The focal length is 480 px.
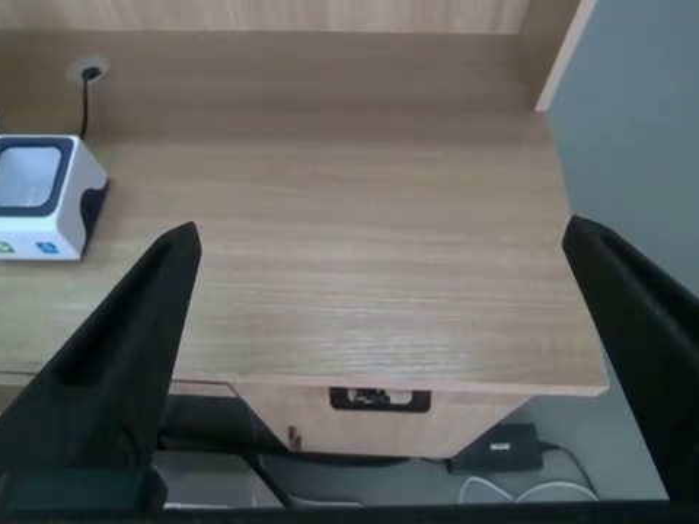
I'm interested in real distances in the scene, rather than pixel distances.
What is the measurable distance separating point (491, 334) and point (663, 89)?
5.396ft

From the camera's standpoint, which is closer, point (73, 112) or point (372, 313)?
point (372, 313)

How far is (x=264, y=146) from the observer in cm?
55.2

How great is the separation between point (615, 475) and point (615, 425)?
4.36 inches

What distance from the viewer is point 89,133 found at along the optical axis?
0.562 m

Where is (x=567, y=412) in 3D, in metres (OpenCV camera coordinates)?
(0.511, 0.354, 1.120)

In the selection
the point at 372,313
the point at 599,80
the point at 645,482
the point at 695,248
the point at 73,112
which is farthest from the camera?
the point at 599,80

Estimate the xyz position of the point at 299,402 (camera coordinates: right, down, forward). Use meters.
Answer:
(-0.062, 0.174, 0.589)

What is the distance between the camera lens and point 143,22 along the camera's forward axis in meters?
0.639

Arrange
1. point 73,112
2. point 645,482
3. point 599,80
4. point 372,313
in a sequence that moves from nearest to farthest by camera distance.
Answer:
point 372,313 → point 73,112 → point 645,482 → point 599,80

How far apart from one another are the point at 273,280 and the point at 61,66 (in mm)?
444

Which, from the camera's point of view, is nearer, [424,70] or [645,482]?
[424,70]

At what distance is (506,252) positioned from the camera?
1.599 feet

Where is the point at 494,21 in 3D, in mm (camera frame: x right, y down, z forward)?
(191, -319, 627)

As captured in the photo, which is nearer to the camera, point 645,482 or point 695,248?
point 645,482

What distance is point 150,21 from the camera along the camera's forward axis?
0.636 meters

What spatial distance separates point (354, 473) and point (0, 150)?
891 mm

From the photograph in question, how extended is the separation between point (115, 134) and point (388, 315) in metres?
0.391

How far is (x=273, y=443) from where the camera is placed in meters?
1.057

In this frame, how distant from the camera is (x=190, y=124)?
56.9 centimetres

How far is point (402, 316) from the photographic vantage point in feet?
1.480

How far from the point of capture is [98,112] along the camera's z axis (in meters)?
0.579

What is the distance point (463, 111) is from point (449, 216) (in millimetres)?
158
